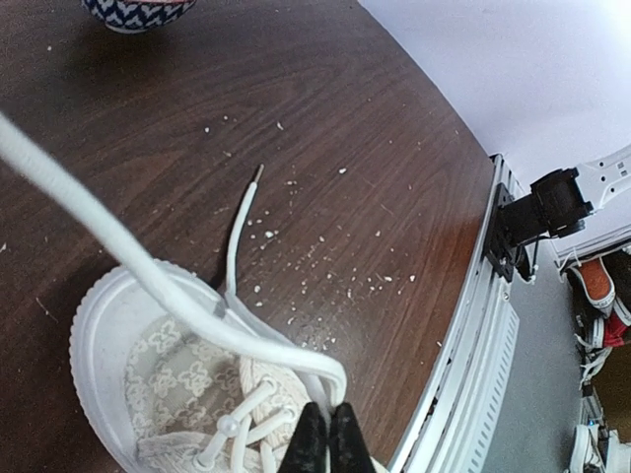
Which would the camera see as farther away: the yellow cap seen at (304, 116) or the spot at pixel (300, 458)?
Not found.
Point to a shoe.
(159, 374)
